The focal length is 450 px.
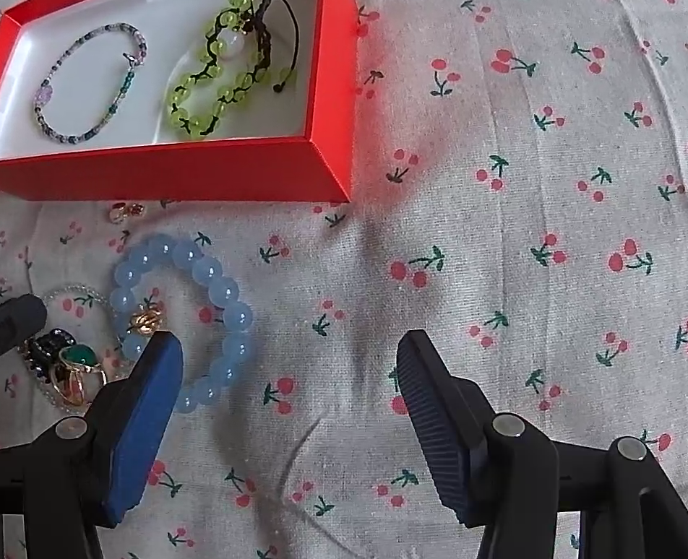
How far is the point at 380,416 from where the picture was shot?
0.151 metres

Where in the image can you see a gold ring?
[147,320]

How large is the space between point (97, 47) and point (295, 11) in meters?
0.098

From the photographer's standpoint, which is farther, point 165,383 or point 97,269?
point 97,269

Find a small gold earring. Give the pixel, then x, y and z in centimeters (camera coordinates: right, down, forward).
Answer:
(127, 212), at (-9.7, -2.9, 18.2)

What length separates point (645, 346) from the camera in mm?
134

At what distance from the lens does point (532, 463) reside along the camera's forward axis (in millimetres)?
71

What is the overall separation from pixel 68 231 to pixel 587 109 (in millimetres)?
238

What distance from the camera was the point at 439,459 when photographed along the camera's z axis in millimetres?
86

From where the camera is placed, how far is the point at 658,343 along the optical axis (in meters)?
0.133

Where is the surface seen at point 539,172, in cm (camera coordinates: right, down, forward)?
(7.2, -3.6, 14.6)

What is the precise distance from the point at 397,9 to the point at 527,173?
0.092 metres

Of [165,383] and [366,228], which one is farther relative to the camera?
[366,228]

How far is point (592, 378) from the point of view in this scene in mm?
137

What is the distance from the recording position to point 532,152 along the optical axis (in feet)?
0.482

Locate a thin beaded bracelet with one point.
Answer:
[88, 85]

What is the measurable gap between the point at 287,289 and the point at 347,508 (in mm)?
84

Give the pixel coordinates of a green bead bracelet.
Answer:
(212,77)

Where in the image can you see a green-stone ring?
[78, 359]

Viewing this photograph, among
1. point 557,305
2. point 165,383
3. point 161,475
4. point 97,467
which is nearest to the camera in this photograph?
point 97,467

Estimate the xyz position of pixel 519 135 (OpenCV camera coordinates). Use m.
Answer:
(0.066, -0.051, 0.148)

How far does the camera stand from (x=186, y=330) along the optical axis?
171 mm

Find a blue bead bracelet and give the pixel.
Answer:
(227, 316)
